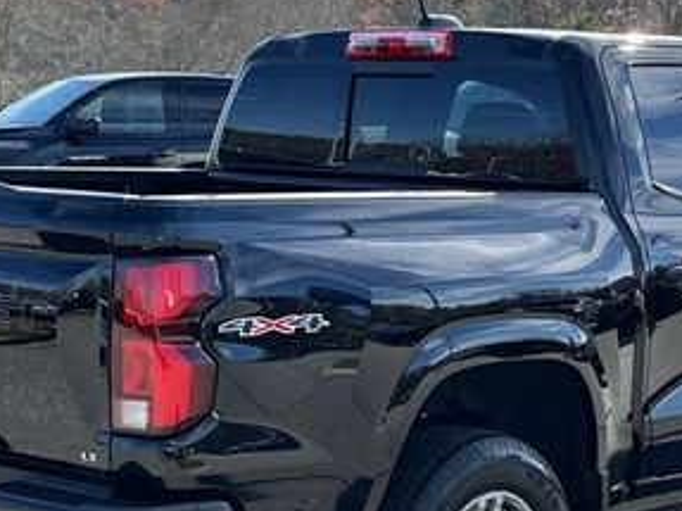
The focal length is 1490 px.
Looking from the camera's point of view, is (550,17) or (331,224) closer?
(331,224)

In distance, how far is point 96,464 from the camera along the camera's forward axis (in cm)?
346

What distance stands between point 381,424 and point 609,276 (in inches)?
38.6

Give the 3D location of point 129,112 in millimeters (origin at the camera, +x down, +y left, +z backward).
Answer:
(-1334, 1982, -14123)

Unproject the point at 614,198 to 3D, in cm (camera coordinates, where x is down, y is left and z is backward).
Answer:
(-17, -83, -450)

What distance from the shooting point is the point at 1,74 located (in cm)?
4403

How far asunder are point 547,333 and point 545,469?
0.40 meters

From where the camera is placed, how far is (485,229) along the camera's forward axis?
13.4ft

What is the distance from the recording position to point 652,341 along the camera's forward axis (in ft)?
14.8

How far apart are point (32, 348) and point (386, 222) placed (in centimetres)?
95

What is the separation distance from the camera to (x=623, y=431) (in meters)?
4.47

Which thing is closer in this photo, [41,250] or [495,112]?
[41,250]

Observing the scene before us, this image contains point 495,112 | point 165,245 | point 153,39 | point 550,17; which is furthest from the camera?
point 550,17

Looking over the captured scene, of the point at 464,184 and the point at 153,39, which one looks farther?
the point at 153,39

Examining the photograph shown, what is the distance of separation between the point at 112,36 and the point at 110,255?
5085 cm

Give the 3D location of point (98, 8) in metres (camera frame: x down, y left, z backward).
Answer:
(-9.09, 8.92, -55.68)

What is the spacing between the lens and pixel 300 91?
17.5ft

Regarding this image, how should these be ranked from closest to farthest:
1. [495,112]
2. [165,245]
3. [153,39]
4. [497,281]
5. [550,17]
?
[165,245], [497,281], [495,112], [153,39], [550,17]

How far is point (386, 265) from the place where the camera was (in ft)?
12.4

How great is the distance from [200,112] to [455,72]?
382 inches

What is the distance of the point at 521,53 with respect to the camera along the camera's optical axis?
15.6 feet

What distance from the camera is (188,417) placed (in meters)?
3.41

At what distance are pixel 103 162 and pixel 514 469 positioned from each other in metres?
9.52
